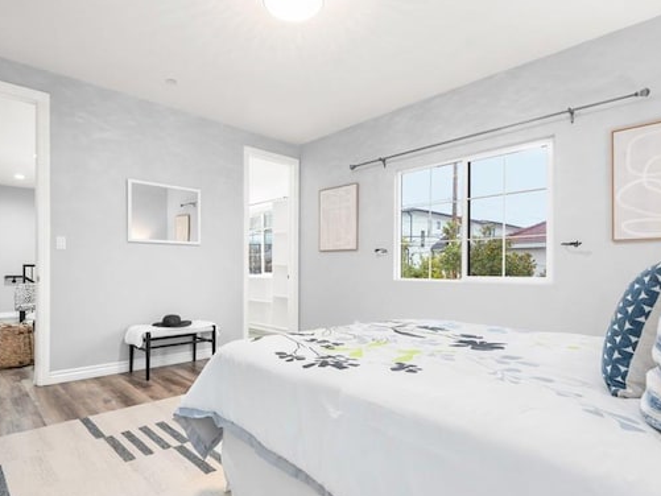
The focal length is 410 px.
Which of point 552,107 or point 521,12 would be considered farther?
point 552,107

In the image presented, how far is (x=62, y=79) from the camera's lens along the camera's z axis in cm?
322

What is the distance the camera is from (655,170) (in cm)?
257

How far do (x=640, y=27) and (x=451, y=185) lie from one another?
61.5 inches

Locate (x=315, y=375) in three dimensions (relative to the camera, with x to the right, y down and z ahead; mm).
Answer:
(-44, 367, 1171)

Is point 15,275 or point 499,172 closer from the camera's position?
point 499,172

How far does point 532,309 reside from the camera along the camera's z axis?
3074mm

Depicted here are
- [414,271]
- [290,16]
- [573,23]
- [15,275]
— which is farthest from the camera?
[15,275]

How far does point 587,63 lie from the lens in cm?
289

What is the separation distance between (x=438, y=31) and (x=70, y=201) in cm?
306

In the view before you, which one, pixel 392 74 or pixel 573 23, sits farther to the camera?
pixel 392 74

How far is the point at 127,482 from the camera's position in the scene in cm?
174

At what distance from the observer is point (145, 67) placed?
3.11m

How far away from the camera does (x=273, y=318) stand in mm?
5967

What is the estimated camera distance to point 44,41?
2721 millimetres

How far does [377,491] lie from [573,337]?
135cm

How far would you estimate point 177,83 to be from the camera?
11.1 ft

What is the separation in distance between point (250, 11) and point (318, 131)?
85.5 inches

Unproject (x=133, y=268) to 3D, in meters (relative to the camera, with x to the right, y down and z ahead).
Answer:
(-1.80, 0.19, 3.63)

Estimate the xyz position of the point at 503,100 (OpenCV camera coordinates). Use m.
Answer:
(1.33, -1.14, 3.29)

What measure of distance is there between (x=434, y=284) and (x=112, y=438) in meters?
2.69

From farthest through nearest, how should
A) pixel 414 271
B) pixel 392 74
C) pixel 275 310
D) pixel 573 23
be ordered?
1. pixel 275 310
2. pixel 414 271
3. pixel 392 74
4. pixel 573 23

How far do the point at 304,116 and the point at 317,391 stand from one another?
11.5ft
